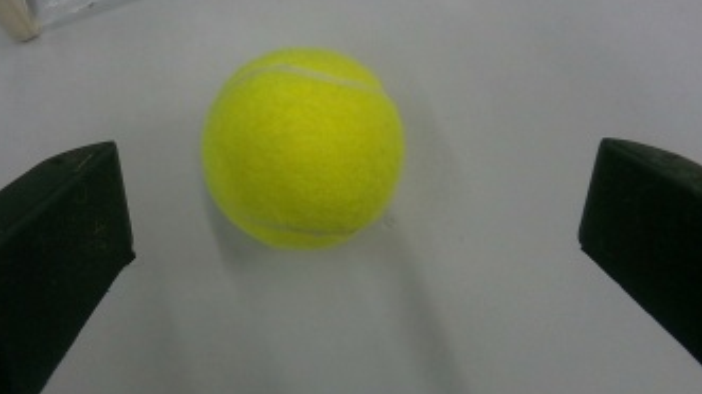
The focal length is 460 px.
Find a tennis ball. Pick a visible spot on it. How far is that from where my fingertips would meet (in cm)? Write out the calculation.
Where the fingertips would meet: pixel (358, 191), depth ≈ 11.2 cm
Tennis ball: pixel (302, 145), depth ≈ 12.5 cm
Forward = object depth - fingertip depth = 12.5 - 11.2 = 1.3 cm
Right of the fingertips ≈ -1.4 cm
Down from the fingertips ≈ -1.2 cm
Total distance = sqrt(forward^2 + right^2 + down^2) = sqrt(1.3^2 + (-1.4)^2 + (-1.2)^2) = 2.3 cm
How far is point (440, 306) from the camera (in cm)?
17.6
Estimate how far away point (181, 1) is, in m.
0.206
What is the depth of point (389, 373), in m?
0.169
